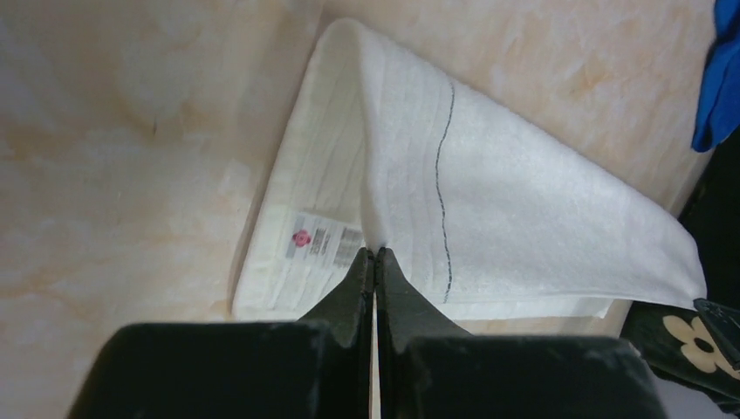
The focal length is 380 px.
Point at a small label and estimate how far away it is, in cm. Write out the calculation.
Location: (325, 240)
Opposite edges: (319, 266), (330, 219)
Apparent size = sqrt((330 - 319)^2 + (266 - 219)^2) = 48 px
Actual size: about 3.0 cm
Depth = focal length * actual size / apparent size = 380 * 3.0 / 48 = 23.8 cm
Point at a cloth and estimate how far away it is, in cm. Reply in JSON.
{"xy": [717, 113], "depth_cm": 48.9}
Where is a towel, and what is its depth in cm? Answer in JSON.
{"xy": [414, 170], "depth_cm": 22.8}
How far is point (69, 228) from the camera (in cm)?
15.0
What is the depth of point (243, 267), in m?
0.200
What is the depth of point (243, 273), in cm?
20.2
